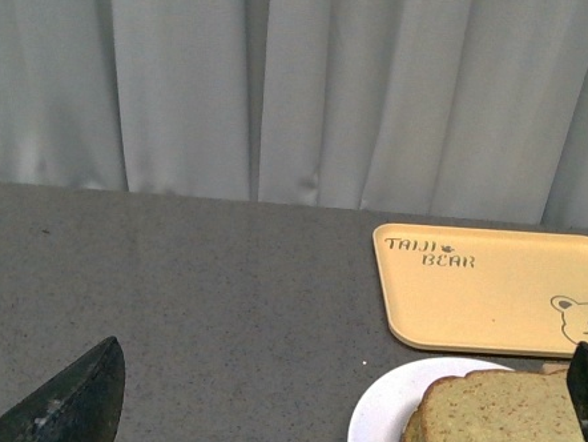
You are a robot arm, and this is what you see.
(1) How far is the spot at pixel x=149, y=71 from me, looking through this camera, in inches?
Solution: 26.5 in
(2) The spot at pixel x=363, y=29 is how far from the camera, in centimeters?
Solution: 63.5 cm
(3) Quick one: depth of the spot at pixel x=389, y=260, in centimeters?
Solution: 63.6 cm
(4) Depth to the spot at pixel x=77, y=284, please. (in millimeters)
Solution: 566 mm
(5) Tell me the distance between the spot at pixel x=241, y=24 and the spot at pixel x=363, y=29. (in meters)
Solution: 0.144 m
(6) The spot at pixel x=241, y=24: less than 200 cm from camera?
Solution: Yes
